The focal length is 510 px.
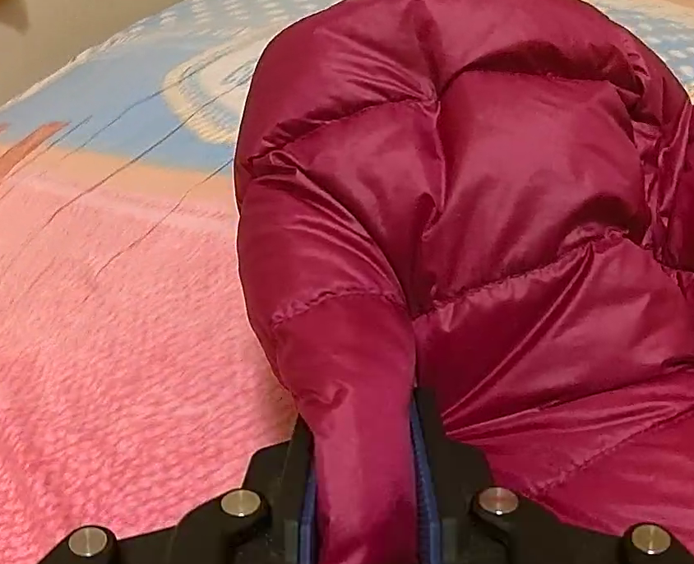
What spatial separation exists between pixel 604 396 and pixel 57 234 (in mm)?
352

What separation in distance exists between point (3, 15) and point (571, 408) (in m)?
1.680

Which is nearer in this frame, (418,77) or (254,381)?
(418,77)

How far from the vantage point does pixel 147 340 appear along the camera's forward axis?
0.250 metres

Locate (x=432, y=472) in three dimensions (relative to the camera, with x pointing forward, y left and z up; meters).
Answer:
(0.082, -0.015, -0.033)

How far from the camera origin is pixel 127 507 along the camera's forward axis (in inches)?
6.95

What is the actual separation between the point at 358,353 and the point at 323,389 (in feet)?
0.038

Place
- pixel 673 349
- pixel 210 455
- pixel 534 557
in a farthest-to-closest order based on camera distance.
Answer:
pixel 210 455
pixel 673 349
pixel 534 557

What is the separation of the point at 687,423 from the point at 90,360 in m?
0.259

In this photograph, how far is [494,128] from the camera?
125 millimetres

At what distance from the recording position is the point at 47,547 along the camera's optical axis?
0.521 ft

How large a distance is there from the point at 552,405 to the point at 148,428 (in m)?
0.172

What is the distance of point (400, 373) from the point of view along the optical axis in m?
0.108

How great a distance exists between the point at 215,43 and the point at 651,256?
64.2 cm

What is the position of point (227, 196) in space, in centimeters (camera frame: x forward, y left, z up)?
(34.4, 8.4, 5.9)

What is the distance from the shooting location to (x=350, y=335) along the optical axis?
11.2 cm

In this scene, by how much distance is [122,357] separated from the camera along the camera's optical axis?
0.792ft

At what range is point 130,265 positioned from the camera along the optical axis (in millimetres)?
294

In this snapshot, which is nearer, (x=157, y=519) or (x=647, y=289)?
(x=647, y=289)

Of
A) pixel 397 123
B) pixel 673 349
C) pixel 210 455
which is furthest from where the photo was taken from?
pixel 210 455

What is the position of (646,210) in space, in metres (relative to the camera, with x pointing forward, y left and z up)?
(0.128, -0.087, 0.021)

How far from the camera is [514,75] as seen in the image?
135 mm

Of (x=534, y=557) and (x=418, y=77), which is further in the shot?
(x=418, y=77)
